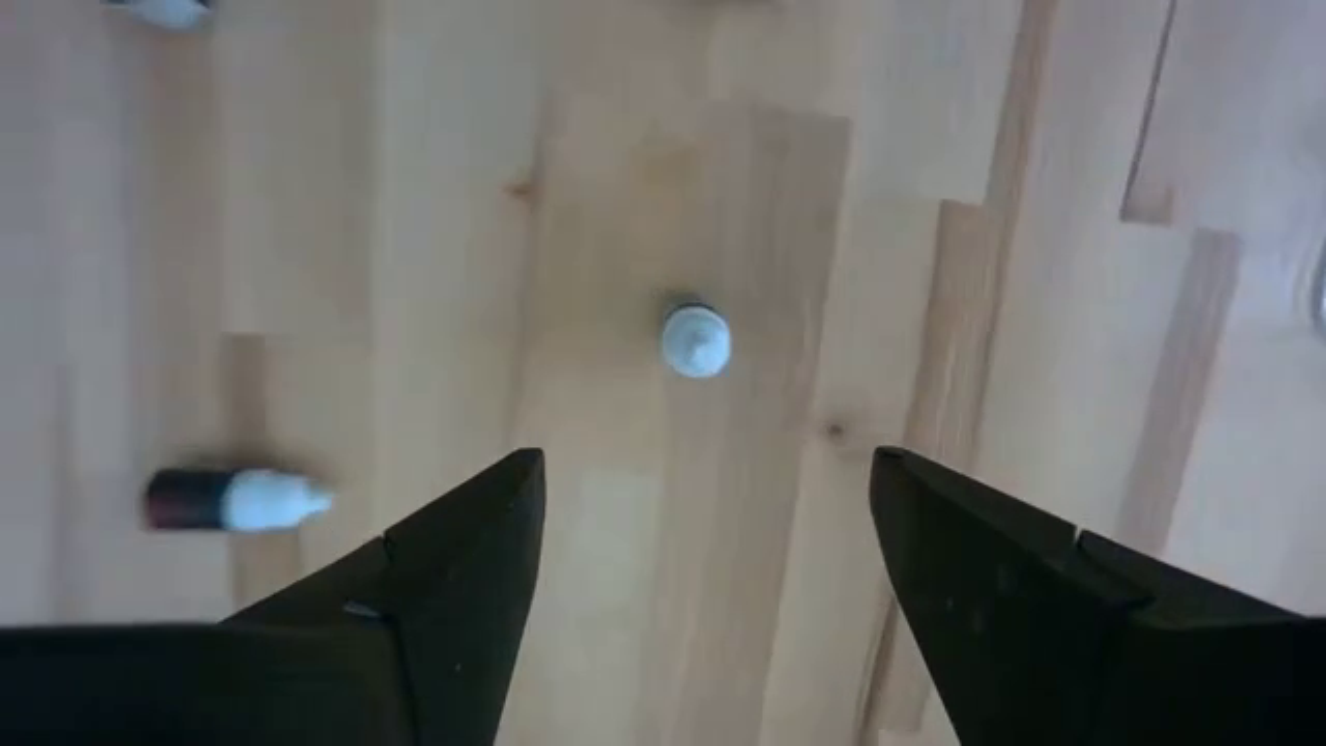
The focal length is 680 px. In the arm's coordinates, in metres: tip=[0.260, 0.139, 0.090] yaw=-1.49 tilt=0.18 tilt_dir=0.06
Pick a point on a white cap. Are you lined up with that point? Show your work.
White cap: pixel (697, 334)
Where the gripper would land: (693, 369)
Offset right in the picture ≈ -0.002 m
Offset up in the picture ≈ 0.016 m
Picture right, in the arm's axes = (cos(yaw), sin(yaw)) = (cos(-1.49), sin(-1.49)) = (0.081, -0.997)
Picture up, in the arm's axes = (-sin(yaw), cos(yaw)) = (0.997, 0.081)
Move = offset right × picture right + offset up × picture up = -0.002 × (0.081, -0.997) + 0.016 × (0.997, 0.081) = (0.016, 0.003) m
Target = tip + move = (0.260, 0.139) + (0.016, 0.003) = (0.276, 0.142) m
Distance to move = √(0.016² + 0.003²) = 0.016 m
Lined up (within 0.02 m)? 0.016 < 0.02, so yes
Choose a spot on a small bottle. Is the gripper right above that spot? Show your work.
Small bottle: pixel (251, 500)
Where the gripper would land: (693, 369)
Offset right in the picture ≈ -0.127 m
Offset up in the picture ≈ -0.034 m
Picture right, in the arm's axes = (cos(yaw), sin(yaw)) = (cos(-1.49), sin(-1.49)) = (0.081, -0.997)
Picture up, in the arm's axes = (-sin(yaw), cos(yaw)) = (0.997, 0.081)
Move = offset right × picture right + offset up × picture up = -0.127 × (0.081, -0.997) + (-0.034) × (0.997, 0.081) = (-0.044, 0.124) m
Target = tip + move = (0.260, 0.139) + (-0.044, 0.124) = (0.216, 0.263) m
Distance to move = √((-0.044)² + 0.124²) = 0.132 m
Lined up (within 0.02 m)? 0.132 ≥ 0.02, so no
